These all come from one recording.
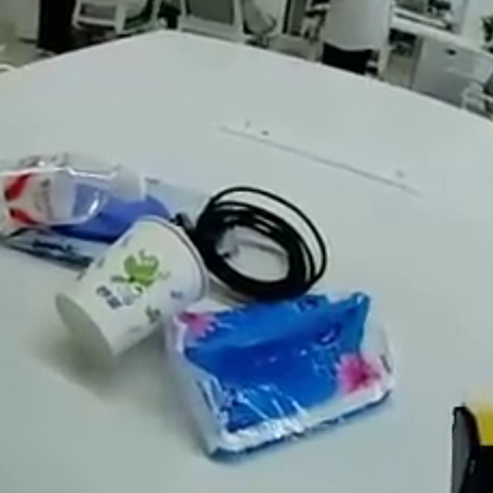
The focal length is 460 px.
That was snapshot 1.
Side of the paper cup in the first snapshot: left.
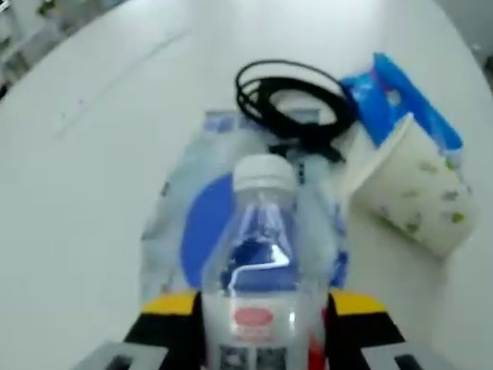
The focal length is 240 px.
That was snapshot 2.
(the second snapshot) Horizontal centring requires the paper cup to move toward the left.
